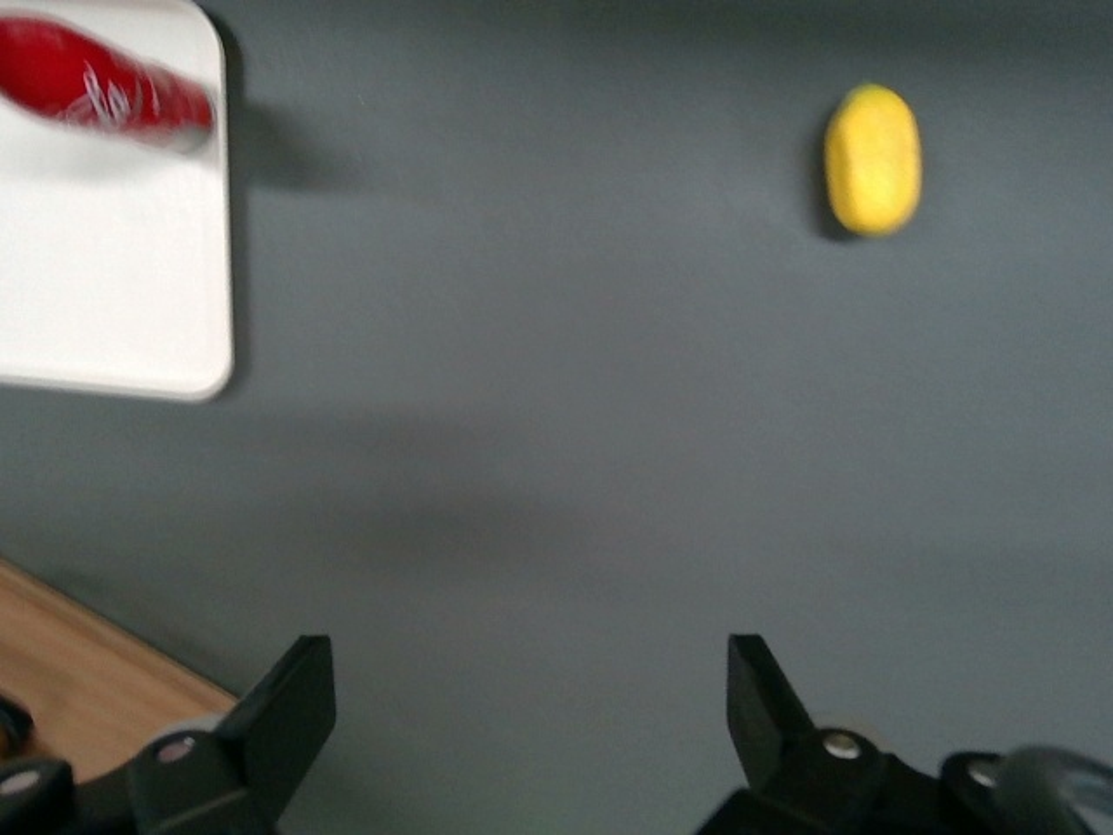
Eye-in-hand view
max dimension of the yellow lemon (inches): 3.3
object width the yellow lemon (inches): 2.1
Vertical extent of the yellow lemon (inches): 2.1
